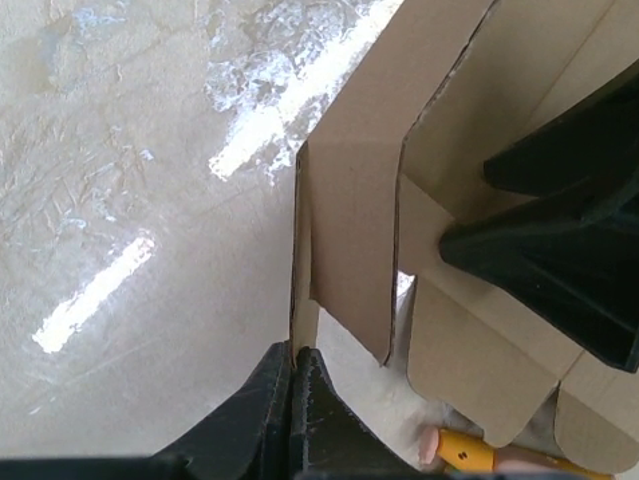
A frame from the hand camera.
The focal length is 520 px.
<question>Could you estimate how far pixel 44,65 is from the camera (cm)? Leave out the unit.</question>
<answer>21.3</answer>
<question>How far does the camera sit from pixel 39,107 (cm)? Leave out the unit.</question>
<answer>21.4</answer>
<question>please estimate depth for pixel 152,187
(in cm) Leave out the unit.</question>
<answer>22.1</answer>
